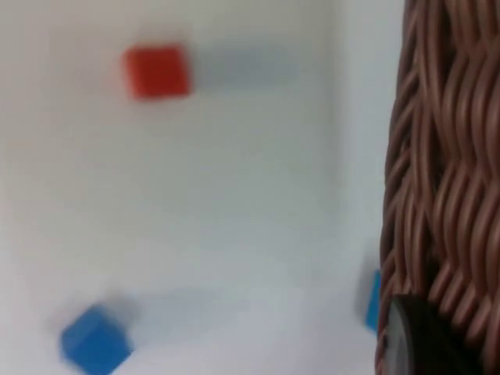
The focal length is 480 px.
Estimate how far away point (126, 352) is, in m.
0.29
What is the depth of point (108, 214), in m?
0.29
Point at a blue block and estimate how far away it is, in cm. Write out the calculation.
Pixel: (372, 314)
Endpoints: (371, 328), (375, 272)
Size in the image = sqrt((375 - 371)^2 + (328 - 272)^2) = 56 px
Physical size ≈ 4.7 cm
Distance from the camera = focal length * physical size / size in the image = 480 * 4.7 / 56 = 40.3 cm
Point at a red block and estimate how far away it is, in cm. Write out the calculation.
Pixel: (157, 70)
Endpoints: (126, 73), (189, 69)
Size in the image = sqrt((189 - 126)^2 + (73 - 69)^2) = 63 px
Physical size ≈ 3.5 cm
Distance from the camera = focal length * physical size / size in the image = 480 * 3.5 / 63 = 26.7 cm
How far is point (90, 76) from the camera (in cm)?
27.7
